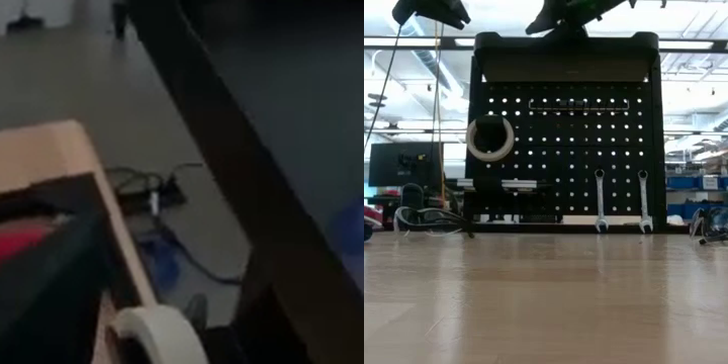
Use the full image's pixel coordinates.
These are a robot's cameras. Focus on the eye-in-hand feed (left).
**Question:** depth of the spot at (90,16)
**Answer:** 8 feet

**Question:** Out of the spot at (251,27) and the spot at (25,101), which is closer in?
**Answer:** The spot at (251,27)

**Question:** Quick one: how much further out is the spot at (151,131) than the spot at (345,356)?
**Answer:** 6 feet

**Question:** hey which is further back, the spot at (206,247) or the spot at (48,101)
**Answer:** The spot at (48,101)

